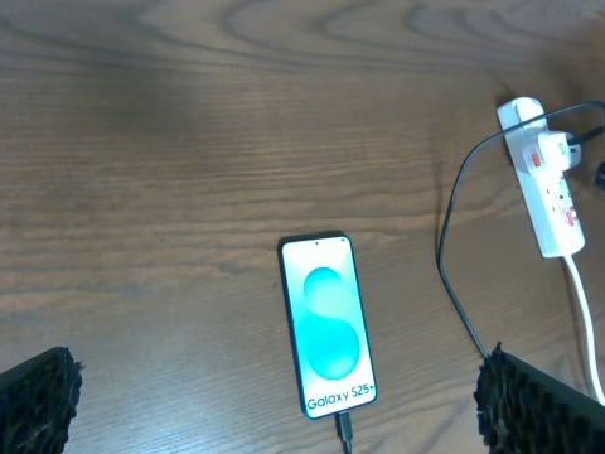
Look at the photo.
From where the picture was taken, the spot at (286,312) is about 37 centimetres away.
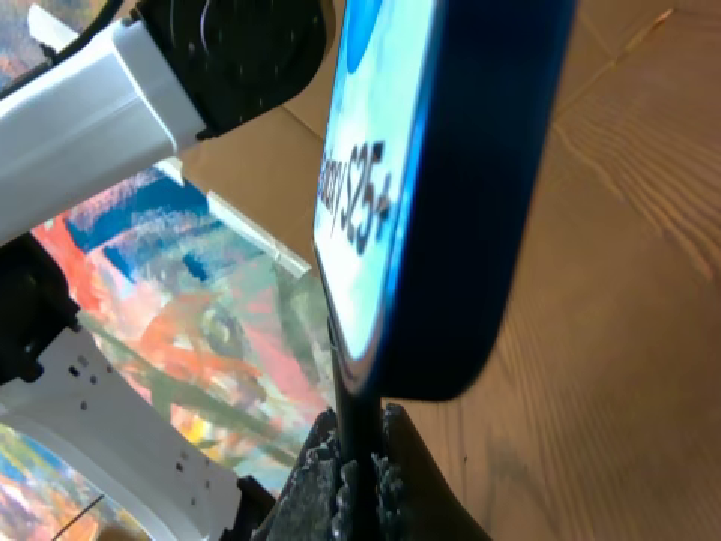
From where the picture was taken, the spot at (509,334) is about 52 centimetres away.
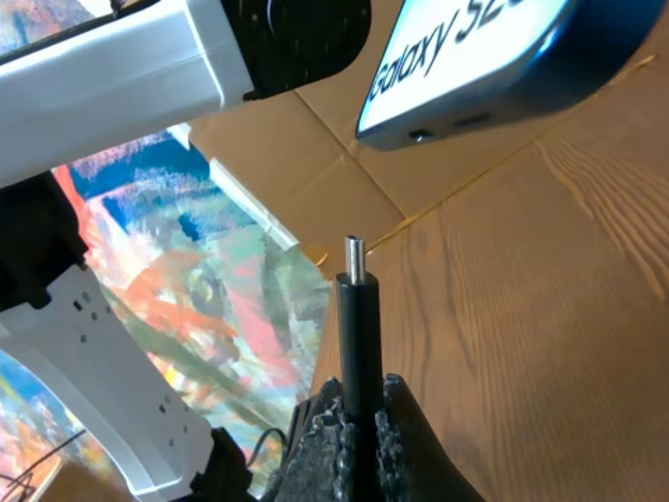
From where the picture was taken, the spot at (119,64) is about 21 centimetres away.
